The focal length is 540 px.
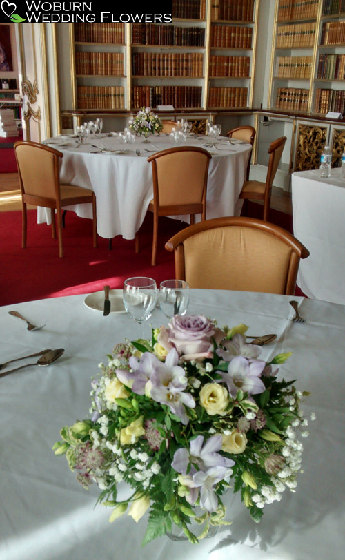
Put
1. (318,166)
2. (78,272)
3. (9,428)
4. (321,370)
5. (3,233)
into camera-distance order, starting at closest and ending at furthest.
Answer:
(9,428)
(321,370)
(78,272)
(3,233)
(318,166)

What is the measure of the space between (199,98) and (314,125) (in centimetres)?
175

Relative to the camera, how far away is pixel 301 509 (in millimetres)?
874

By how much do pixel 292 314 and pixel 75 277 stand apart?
2683 mm

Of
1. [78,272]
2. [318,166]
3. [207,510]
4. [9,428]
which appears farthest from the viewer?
[318,166]

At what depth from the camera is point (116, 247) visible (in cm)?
475

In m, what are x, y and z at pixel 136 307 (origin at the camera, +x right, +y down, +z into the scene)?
(-0.08, 0.06, 1.20)

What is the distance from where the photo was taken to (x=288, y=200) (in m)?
6.61

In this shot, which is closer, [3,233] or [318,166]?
[3,233]

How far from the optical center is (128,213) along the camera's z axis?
4410 mm

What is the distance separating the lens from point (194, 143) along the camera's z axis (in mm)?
5105

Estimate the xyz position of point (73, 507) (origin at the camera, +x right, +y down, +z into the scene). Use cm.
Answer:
(-16, 36, 87)

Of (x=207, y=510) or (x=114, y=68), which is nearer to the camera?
(x=207, y=510)

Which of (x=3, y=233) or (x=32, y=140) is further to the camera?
(x=32, y=140)

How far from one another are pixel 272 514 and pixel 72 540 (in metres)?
0.31

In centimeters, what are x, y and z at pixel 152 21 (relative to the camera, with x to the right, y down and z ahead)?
(-24, -316, 664)

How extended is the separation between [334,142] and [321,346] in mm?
5236

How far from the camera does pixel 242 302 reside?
1622 millimetres

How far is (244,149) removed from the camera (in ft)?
15.9

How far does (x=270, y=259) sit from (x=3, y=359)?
100cm

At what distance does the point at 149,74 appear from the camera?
689 centimetres

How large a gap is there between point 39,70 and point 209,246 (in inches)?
217

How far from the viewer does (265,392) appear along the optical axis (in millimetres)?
735
